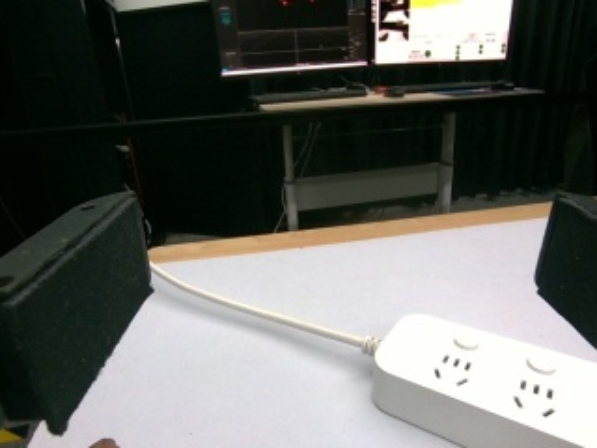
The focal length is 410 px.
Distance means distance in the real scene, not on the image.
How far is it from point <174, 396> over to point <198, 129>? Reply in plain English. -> Approximately 88.3 cm.
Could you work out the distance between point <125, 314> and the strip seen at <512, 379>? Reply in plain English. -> 21.2 cm or so.
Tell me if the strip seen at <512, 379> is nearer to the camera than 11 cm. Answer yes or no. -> no
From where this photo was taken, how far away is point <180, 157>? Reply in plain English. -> It's roughly 211.3 cm from the lens.
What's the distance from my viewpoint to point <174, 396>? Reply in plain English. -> 26.1 cm from the camera.
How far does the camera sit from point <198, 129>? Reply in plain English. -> 105.0 cm from the camera.
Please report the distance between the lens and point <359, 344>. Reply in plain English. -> It's roughly 27.4 cm from the lens.
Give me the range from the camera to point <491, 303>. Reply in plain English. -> Depth: 34.0 cm.
